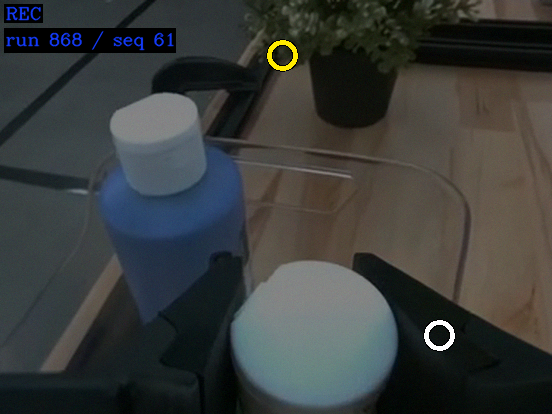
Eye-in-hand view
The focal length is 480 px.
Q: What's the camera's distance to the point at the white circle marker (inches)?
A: about 2.7 in
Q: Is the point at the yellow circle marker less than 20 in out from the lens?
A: yes
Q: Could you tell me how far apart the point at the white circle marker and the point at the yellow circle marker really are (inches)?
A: about 10.8 in
